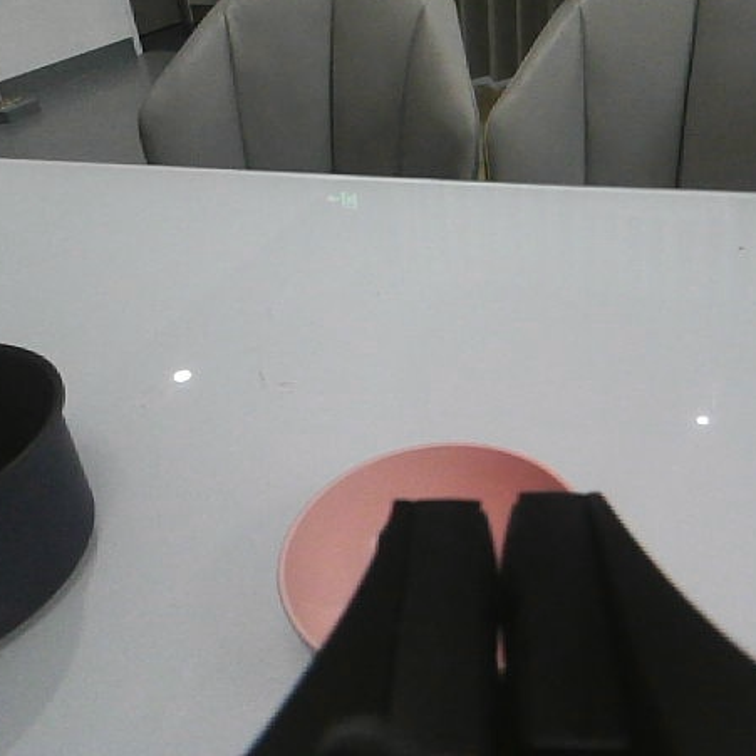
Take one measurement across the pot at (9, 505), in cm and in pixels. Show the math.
Actual size ≈ 14.7 cm
Edges: (20, 347), (20, 624)
Size in pixels = 624 - 347 = 277 px
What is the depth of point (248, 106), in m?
1.19
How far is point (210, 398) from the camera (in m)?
0.56
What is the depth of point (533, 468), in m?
0.40
